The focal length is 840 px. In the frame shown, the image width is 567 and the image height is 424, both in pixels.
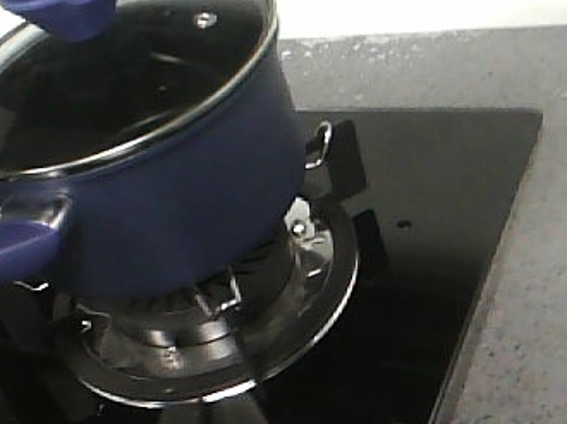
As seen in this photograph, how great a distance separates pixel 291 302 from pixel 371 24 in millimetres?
286

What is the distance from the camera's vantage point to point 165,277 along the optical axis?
37.6 cm

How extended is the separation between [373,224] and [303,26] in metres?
0.25

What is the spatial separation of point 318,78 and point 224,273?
0.867 feet

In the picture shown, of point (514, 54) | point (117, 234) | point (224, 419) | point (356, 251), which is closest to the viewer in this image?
point (224, 419)

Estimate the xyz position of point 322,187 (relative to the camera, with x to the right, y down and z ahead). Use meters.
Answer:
(0.022, -0.014, 0.482)

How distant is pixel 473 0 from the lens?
0.60m

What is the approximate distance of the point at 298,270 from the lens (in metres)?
0.45

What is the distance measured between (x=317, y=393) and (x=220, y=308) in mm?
61

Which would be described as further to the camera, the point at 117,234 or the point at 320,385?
the point at 320,385

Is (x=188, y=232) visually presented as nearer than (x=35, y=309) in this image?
Yes

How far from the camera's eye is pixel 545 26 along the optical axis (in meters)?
0.59

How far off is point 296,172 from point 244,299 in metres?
0.07

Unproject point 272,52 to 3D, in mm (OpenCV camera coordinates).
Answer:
(-5, -70, 372)

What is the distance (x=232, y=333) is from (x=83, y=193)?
0.404ft

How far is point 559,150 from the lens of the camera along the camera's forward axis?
1.619 feet

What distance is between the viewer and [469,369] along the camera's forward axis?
1.291ft

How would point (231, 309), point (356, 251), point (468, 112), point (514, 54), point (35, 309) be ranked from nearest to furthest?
1. point (231, 309)
2. point (356, 251)
3. point (35, 309)
4. point (468, 112)
5. point (514, 54)

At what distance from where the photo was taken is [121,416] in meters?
0.41

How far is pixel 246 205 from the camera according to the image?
377 millimetres

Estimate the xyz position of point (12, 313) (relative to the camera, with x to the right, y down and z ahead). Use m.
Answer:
(-0.164, 0.061, 0.498)

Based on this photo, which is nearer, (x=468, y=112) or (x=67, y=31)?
(x=67, y=31)

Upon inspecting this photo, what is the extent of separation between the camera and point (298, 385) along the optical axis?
403 millimetres
